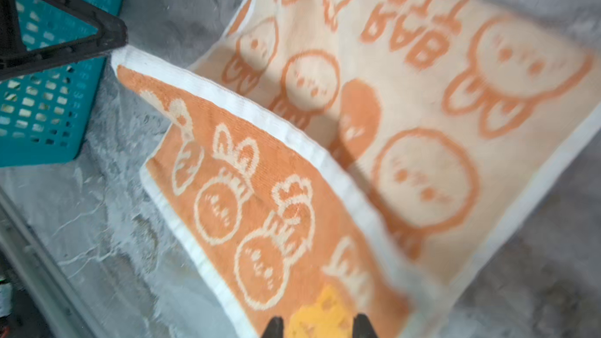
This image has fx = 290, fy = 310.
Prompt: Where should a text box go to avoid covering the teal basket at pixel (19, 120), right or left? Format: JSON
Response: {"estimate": "right"}

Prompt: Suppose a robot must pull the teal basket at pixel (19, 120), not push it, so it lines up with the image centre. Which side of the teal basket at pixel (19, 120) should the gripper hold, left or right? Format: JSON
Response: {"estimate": "right"}

